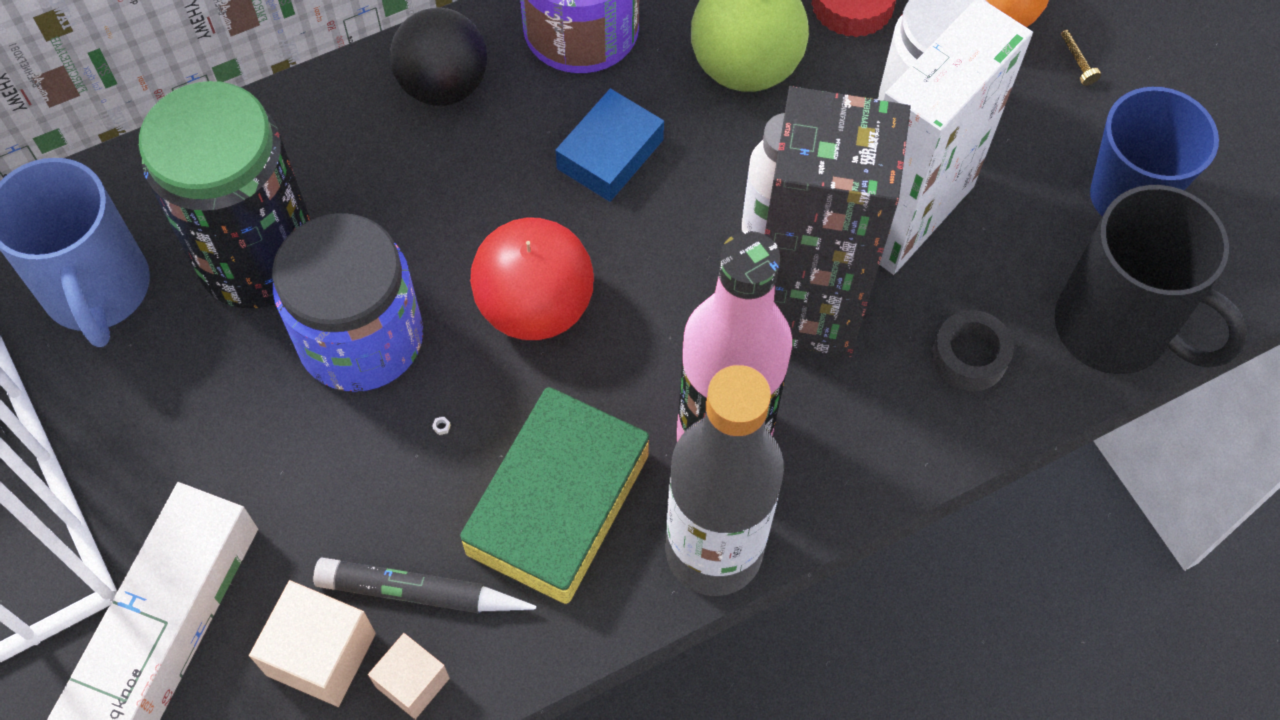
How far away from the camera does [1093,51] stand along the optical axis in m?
1.101

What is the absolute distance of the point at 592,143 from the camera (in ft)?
3.397

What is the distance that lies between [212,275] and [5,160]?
0.504m

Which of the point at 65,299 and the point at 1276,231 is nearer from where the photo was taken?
the point at 65,299

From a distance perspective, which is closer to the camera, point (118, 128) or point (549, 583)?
point (549, 583)

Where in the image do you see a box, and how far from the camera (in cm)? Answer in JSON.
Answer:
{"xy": [833, 210], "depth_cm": 83.8}

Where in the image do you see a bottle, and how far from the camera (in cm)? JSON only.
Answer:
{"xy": [724, 487], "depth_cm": 78.1}

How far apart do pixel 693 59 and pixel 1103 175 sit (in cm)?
29.8

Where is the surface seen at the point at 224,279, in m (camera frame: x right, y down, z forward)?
(-0.264, -0.051, 0.964)

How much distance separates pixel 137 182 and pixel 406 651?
1.306 feet

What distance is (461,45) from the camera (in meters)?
1.026

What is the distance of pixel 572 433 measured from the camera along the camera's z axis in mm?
932

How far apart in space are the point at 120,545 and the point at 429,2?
0.700m

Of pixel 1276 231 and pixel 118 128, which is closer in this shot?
pixel 1276 231

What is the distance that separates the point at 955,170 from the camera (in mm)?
966

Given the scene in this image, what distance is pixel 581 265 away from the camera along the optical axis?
3.131ft

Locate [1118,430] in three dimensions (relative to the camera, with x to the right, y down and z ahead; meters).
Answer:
(0.573, 0.084, 1.821)

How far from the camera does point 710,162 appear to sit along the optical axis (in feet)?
3.469

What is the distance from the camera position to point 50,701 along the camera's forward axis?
2.925ft
